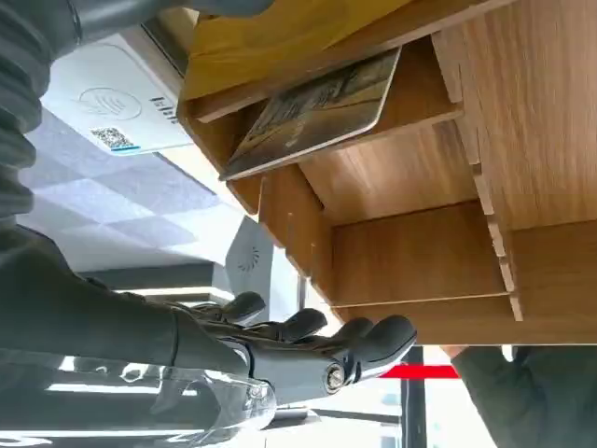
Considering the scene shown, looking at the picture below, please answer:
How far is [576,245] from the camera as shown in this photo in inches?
7.89

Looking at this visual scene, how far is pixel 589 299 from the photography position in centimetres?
18.9

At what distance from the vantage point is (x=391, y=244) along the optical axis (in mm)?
228

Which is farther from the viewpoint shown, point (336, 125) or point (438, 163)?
point (438, 163)

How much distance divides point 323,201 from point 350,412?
3.89 metres

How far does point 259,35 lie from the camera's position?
0.491ft

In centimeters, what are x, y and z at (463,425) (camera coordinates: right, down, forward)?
(135.9, 166.0, 326.5)

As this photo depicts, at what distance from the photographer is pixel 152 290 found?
11.961 ft

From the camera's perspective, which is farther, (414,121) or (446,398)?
(446,398)

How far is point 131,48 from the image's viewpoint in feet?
0.60

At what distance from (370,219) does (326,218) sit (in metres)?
0.03

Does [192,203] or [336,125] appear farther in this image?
[192,203]

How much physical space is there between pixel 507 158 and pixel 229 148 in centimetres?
12.9

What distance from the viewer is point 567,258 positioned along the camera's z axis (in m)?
0.20

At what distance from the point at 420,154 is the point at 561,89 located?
0.206 feet

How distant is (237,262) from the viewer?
1430 mm

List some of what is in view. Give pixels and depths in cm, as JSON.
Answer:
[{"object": "gold-patterned card", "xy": [319, 111], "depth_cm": 11.9}, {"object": "QR code", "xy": [112, 139], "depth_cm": 25.1}]

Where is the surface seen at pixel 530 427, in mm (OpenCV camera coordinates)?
(425, 374, 721)
